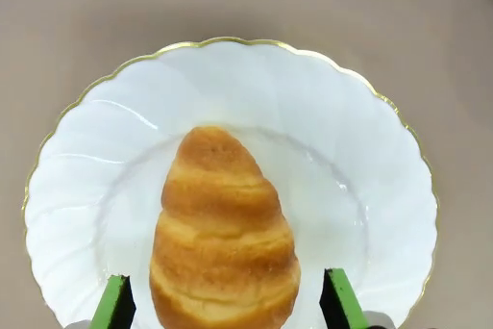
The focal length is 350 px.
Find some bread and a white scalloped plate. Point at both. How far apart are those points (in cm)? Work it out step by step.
Bread: pixel (225, 265), depth ≈ 13.3 cm
White scalloped plate: pixel (345, 164), depth ≈ 14.8 cm
Difference in the image plane ≈ 6.8 cm
Depth difference = 14.8 − 13.3 = 1.5 cm
Total distance = √(difference in the image plane² + depth difference²) = √(6.8² + 1.5²) = 7.0 cm
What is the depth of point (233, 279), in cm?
13.3
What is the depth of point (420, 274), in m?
0.164
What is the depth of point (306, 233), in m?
0.162
